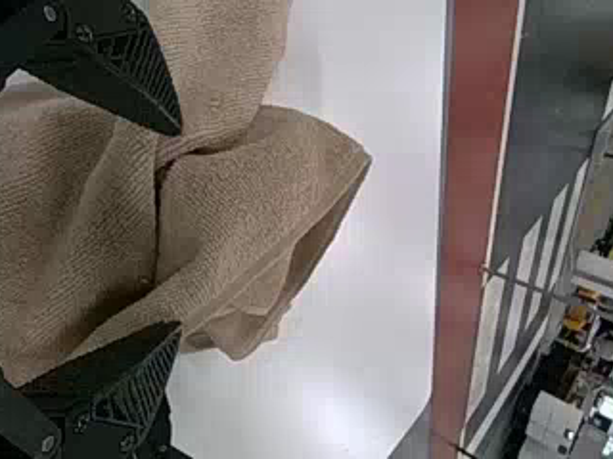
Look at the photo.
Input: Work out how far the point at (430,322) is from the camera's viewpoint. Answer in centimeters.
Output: about 72.0 cm
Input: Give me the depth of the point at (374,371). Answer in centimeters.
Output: about 62.7 cm
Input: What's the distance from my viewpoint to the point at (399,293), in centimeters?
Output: about 60.4 cm
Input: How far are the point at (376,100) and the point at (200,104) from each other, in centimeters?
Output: about 25.6 cm
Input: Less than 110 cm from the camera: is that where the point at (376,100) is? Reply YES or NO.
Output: YES
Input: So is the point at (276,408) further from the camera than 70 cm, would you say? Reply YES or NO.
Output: NO
